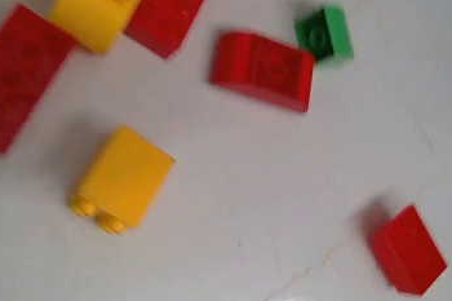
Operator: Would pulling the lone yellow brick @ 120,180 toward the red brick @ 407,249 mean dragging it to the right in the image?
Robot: yes
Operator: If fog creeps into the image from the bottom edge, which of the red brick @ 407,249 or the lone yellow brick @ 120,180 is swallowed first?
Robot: the red brick
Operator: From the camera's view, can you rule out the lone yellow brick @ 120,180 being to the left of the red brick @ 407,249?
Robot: no
